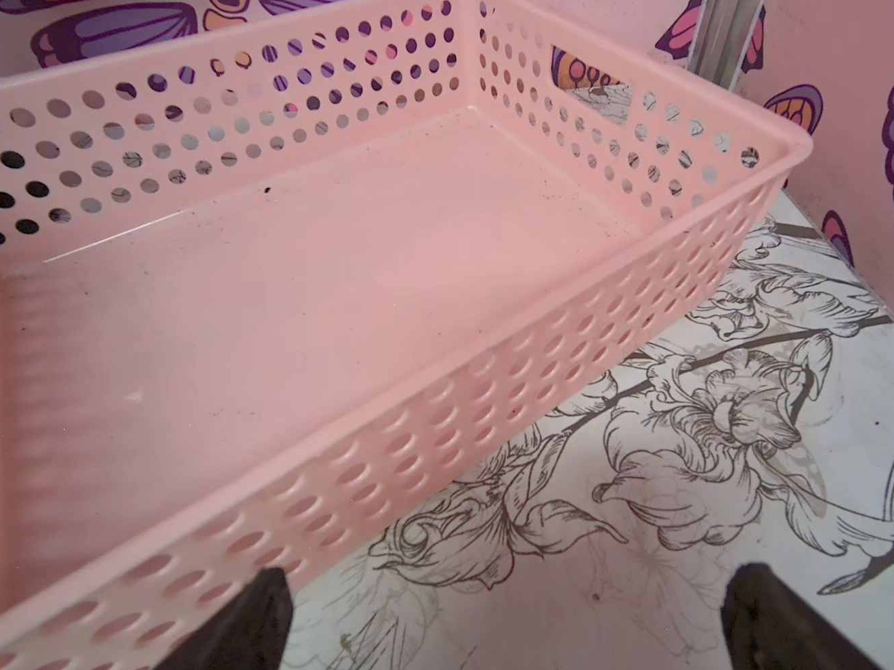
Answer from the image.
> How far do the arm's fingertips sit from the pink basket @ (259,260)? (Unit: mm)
236 millimeters from the fingertips.
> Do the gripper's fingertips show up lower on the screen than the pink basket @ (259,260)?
Yes.
